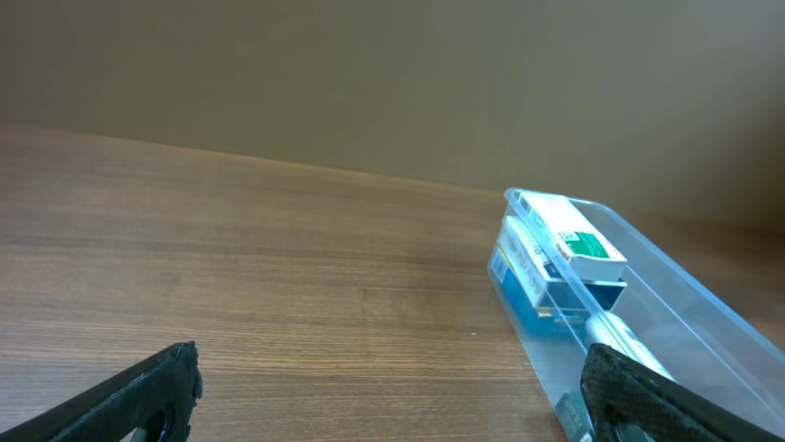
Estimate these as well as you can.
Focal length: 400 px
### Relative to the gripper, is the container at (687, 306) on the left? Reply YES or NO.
NO

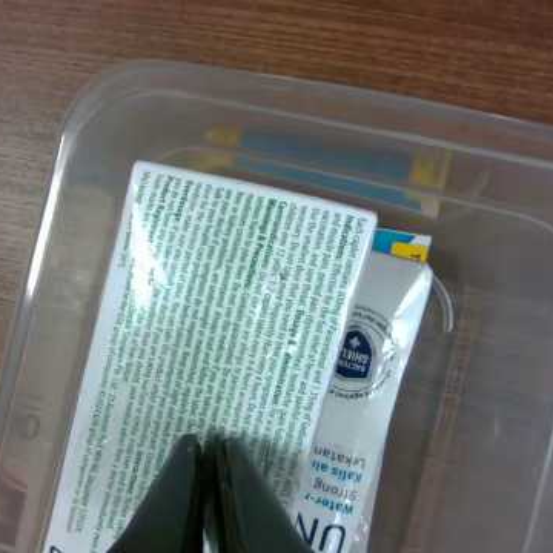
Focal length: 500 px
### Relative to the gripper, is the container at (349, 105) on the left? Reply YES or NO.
NO

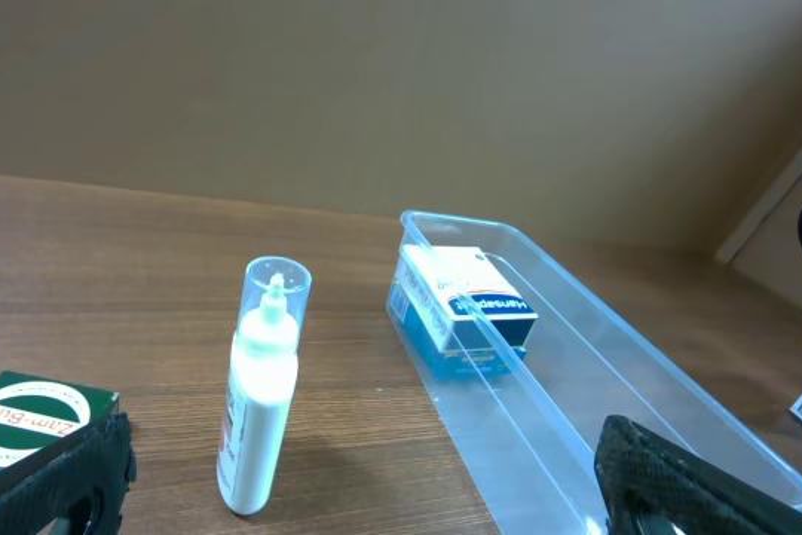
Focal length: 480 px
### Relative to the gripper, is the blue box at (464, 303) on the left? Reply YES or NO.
NO

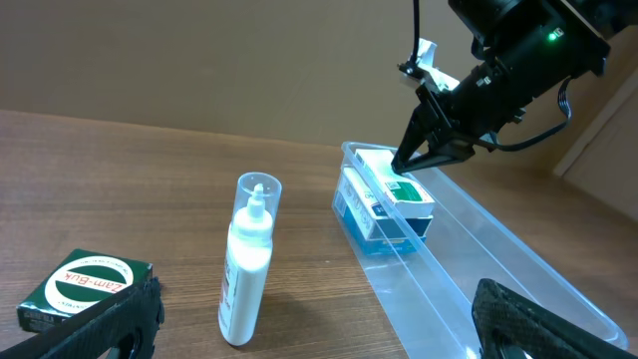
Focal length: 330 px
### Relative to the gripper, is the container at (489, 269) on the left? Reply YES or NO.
NO

